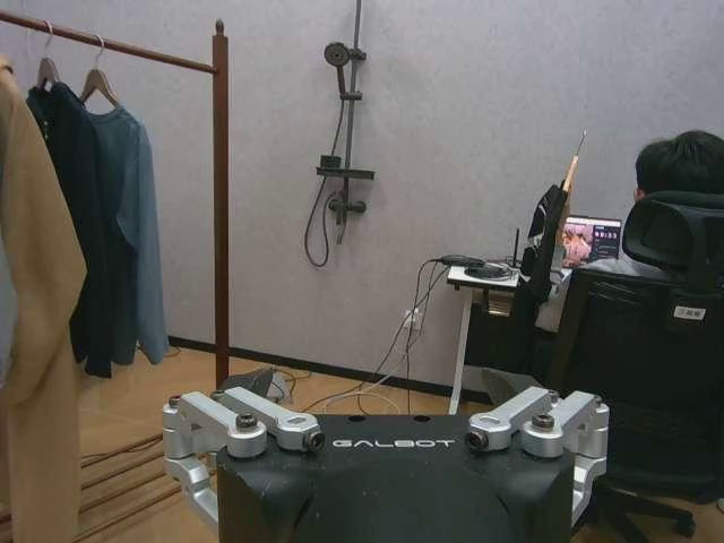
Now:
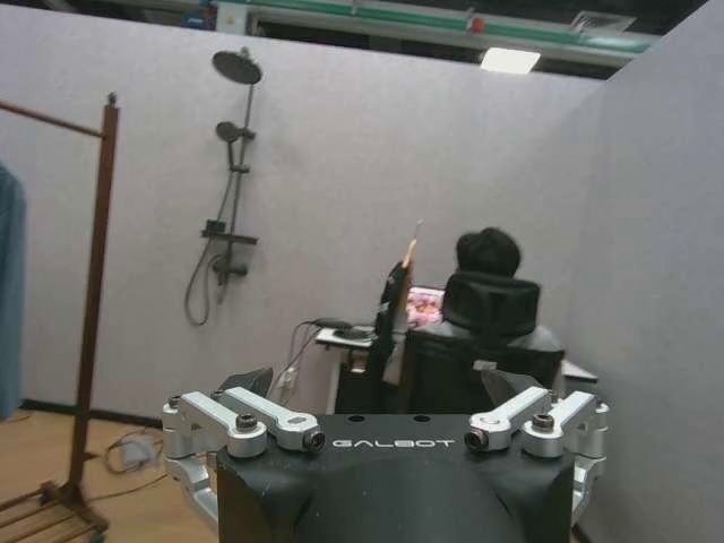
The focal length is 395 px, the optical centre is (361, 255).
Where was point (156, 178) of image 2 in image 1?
[267, 116]
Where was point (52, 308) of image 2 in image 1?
[189, 252]
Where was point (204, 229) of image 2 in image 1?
[318, 165]
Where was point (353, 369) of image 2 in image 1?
[490, 311]
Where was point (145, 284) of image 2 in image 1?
[266, 226]
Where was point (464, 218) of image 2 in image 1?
[621, 129]
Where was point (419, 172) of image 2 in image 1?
[563, 76]
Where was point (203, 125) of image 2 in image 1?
[311, 49]
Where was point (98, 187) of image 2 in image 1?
[219, 125]
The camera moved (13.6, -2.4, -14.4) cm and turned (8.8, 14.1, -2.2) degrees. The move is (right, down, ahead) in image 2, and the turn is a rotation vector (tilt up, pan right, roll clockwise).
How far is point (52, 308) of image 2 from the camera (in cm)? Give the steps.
Same point in image 1: (189, 252)
Lens distortion: small
Without the rotation = (189, 252) rotated by (-8.8, -14.1, 2.2) degrees = (53, 308)
Parallax in x = 53 − 52 = 1 px, too small to triangulate
Depth by eye ≈ 201.2 cm
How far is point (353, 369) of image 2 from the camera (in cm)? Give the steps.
Same point in image 1: (490, 311)
Lens distortion: small
Without the rotation = (490, 311) rotated by (-8.8, -14.1, 2.2) degrees = (388, 374)
Parallax in x = 388 − 353 = 35 px
Pixels from centre = 388 − 361 = 27 px
Depth = (focal length × move right − pixels from centre × move ahead) ÷ parallax = (395 × 13.6 − 27 × (-14.4)) ÷ 35 = (5372 − (-388.8)) ÷ 35 = 5760.8 ÷ 35 = 164.6 cm
